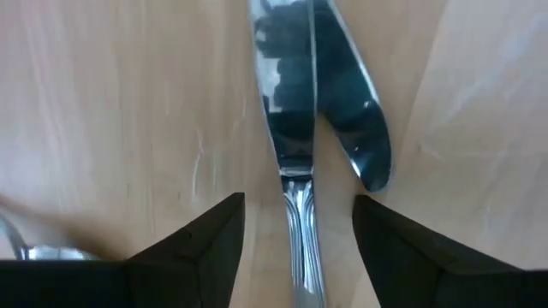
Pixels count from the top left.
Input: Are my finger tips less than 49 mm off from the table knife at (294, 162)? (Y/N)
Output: Y
